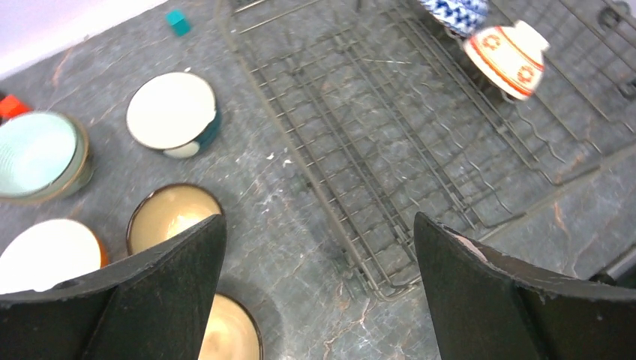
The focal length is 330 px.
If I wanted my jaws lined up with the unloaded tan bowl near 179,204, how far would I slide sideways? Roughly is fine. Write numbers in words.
seventeen centimetres to the left
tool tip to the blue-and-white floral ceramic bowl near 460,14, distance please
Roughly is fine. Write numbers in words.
forty centimetres
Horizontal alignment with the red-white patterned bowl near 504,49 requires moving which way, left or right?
right
